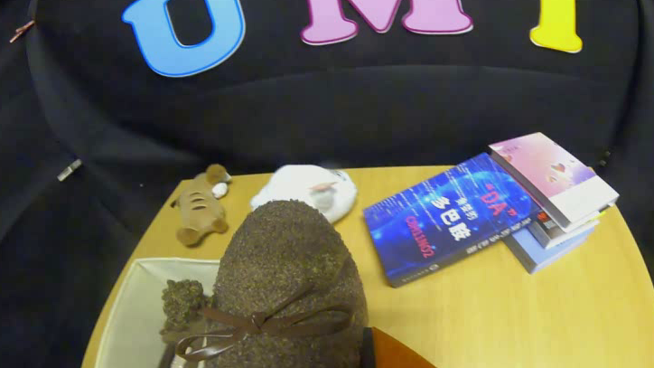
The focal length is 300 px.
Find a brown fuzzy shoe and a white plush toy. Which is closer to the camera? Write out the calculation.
Brown fuzzy shoe: pixel (285, 294), depth ≈ 12.1 cm
White plush toy: pixel (308, 190), depth ≈ 51.4 cm
Depths: 12.1 < 51.4
Closer to the camera: brown fuzzy shoe
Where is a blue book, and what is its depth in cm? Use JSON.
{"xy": [448, 220], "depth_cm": 46.4}
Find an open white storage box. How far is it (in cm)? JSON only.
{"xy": [127, 330], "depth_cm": 31.5}
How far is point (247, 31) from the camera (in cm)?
50.5
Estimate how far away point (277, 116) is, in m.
0.70
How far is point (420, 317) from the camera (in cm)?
41.7
